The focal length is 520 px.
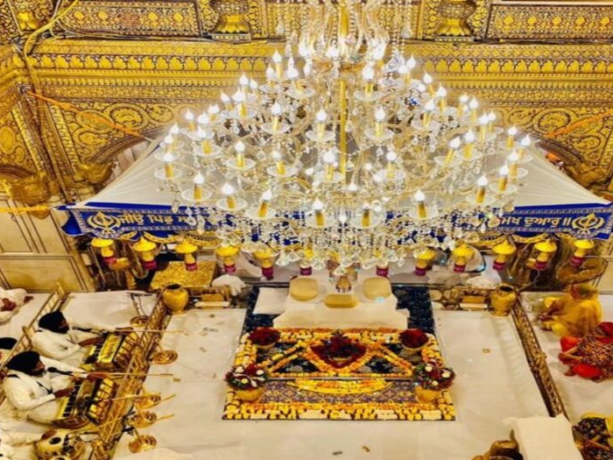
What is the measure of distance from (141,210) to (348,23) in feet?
9.40

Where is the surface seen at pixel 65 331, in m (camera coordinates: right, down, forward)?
(-2.92, 1.24, 6.70)

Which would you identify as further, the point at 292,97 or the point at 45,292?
the point at 45,292

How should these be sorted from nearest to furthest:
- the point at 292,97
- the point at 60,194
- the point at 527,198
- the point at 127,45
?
the point at 292,97 → the point at 527,198 → the point at 127,45 → the point at 60,194

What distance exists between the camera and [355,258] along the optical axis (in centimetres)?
393

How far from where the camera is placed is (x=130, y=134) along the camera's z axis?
6.45m

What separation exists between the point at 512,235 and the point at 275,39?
3.37 meters

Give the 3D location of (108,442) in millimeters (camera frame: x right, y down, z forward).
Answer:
(-1947, 2107, 5403)

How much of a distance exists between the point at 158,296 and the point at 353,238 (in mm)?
4061

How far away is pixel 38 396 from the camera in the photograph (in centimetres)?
575

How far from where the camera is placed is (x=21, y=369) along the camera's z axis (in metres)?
5.90

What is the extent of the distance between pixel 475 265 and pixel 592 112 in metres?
2.88

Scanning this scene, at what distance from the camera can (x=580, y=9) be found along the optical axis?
548 cm

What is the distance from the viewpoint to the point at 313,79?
151 inches

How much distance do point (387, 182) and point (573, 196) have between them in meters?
2.76

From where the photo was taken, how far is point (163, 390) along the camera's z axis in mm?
6068

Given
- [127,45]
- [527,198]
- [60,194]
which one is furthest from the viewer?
[60,194]

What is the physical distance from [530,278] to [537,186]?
9.75ft

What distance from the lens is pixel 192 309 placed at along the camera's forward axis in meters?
7.19

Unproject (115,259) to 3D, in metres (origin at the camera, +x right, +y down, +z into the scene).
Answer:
(-2.64, 0.41, 7.58)

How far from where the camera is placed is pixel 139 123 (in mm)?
6425

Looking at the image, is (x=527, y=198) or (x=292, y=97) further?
(x=527, y=198)
